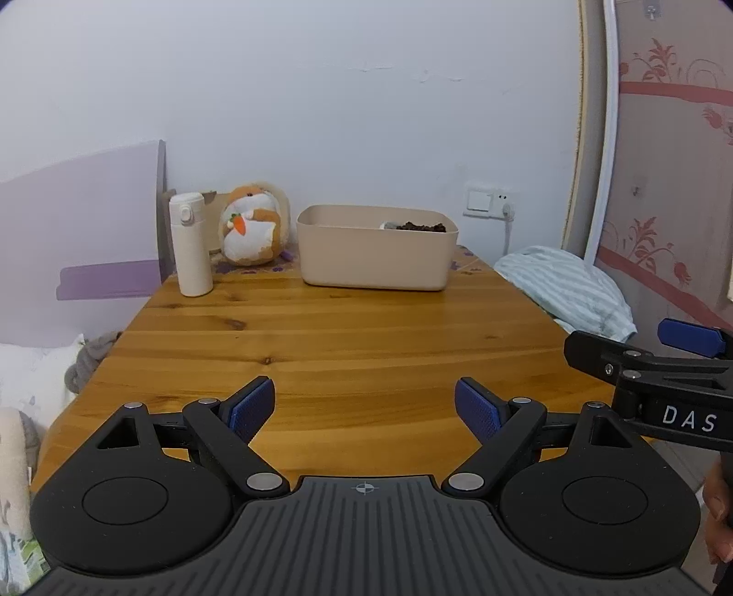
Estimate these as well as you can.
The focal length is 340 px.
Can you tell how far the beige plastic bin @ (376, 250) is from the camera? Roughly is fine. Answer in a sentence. The range from the camera to the beige plastic bin @ (376, 250) is 23 in.
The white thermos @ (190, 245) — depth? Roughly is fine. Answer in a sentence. Relative to the camera, the white thermos @ (190, 245) sits at a depth of 21 in.
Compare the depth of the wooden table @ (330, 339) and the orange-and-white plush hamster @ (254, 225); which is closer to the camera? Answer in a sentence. The nearer to the camera, of the wooden table @ (330, 339) and the orange-and-white plush hamster @ (254, 225), is the wooden table.
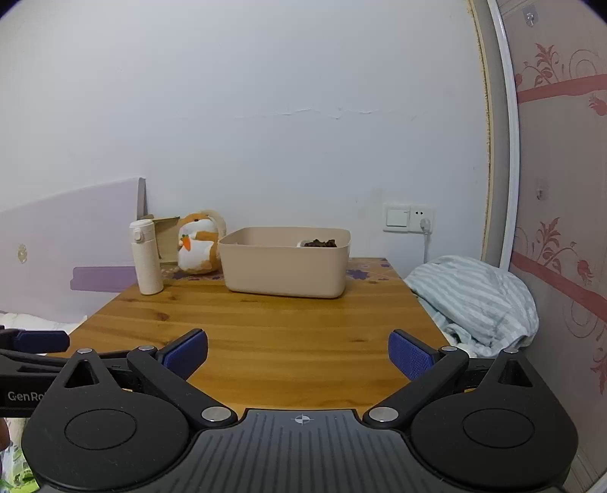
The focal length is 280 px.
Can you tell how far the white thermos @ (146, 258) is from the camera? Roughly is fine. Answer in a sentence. The range from the camera to the white thermos @ (146, 258) is 24 in.
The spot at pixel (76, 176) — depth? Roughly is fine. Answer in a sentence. Relative to the camera, the spot at pixel (76, 176) sits at a depth of 33 in.
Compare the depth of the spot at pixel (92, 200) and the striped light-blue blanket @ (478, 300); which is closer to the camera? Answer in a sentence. The nearer to the camera, of the spot at pixel (92, 200) and the striped light-blue blanket @ (478, 300), is the striped light-blue blanket @ (478, 300).
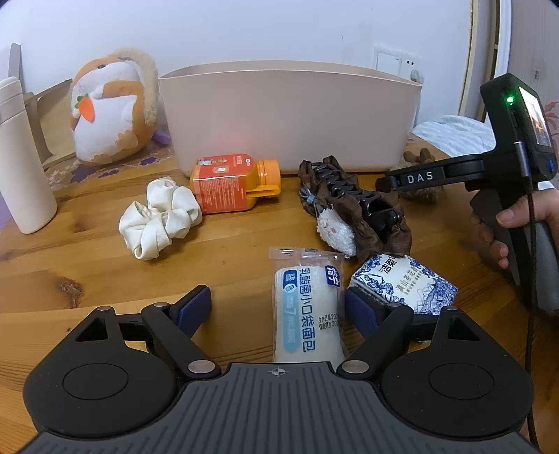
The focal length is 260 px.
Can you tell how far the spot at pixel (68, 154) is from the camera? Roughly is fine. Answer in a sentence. The range from the camera to the spot at pixel (68, 154) is 15 in.
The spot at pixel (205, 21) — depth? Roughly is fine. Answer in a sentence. Relative to the camera, the spot at pixel (205, 21) sits at a depth of 14 in.
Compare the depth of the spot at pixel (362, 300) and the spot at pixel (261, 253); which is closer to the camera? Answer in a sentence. The nearer to the camera, of the spot at pixel (362, 300) and the spot at pixel (261, 253), is the spot at pixel (362, 300).
